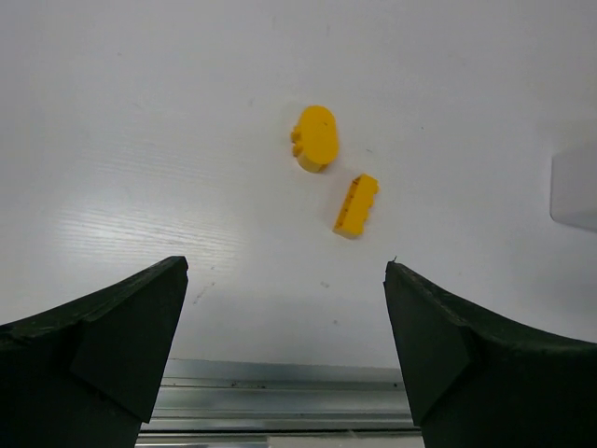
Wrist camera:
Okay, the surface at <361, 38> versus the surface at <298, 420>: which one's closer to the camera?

surface at <298, 420>

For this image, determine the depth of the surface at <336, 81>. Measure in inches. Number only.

16.6

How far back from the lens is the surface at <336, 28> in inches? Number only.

16.9

